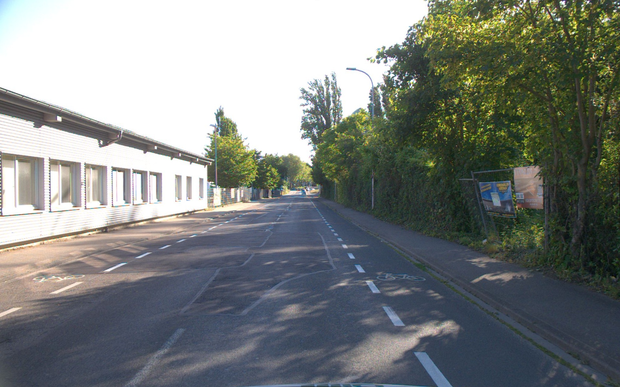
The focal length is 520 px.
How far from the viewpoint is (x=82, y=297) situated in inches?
314

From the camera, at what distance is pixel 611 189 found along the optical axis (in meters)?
8.02

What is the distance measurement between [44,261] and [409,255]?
871 cm

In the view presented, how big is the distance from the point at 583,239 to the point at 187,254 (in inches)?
348

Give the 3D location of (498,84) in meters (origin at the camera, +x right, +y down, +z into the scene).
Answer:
(3.40, -1.88, 9.66)

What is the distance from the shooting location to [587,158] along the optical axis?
32.3 ft

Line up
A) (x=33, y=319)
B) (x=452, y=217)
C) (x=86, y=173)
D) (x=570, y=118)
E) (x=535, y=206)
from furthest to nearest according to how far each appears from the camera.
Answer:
(x=86, y=173) → (x=452, y=217) → (x=535, y=206) → (x=570, y=118) → (x=33, y=319)

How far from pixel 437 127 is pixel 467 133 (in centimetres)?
209

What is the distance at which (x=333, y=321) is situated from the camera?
253 inches

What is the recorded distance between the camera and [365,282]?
9.09m

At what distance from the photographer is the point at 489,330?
6073 millimetres

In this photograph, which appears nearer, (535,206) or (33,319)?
(33,319)

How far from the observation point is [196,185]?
35981 millimetres

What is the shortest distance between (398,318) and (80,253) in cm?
1003

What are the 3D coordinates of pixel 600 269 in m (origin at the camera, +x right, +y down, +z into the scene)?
(4.72, 1.25, 8.62)

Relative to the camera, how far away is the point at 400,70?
15069 mm

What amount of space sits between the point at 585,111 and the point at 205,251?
372 inches

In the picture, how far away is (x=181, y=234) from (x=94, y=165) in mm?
4183

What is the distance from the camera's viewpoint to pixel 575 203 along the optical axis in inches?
358

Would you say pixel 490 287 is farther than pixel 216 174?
No

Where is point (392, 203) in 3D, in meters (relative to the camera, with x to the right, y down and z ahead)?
(3.80, 0.60, 25.72)

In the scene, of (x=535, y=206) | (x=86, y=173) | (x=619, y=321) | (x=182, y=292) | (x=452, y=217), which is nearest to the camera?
(x=619, y=321)

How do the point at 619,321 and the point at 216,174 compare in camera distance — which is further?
the point at 216,174
